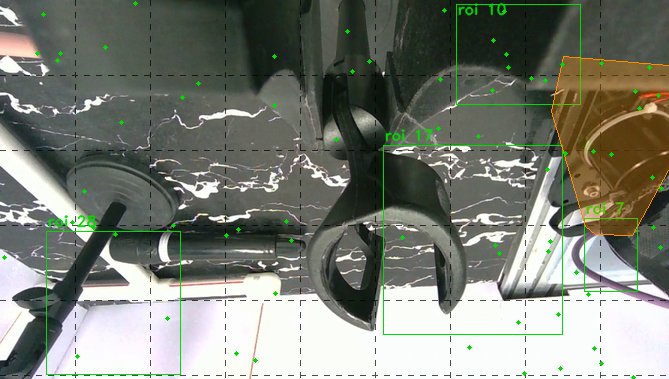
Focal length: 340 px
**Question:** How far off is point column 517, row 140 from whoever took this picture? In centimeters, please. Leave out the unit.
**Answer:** 31.9

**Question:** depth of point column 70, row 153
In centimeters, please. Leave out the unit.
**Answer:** 34.7

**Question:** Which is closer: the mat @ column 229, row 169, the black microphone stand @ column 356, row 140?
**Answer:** black microphone stand

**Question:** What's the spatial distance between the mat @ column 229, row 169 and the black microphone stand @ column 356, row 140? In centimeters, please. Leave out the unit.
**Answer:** 27.1

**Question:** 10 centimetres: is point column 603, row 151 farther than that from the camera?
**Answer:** Yes.

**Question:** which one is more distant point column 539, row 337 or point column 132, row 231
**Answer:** point column 539, row 337

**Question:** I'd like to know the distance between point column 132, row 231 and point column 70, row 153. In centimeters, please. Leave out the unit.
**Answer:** 11.3

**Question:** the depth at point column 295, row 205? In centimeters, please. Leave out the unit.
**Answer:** 39.5

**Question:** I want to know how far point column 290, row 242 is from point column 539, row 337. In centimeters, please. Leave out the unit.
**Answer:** 38.3

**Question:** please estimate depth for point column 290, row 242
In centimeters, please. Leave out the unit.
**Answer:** 42.4

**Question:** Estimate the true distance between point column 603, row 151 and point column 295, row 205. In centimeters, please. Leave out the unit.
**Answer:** 29.7

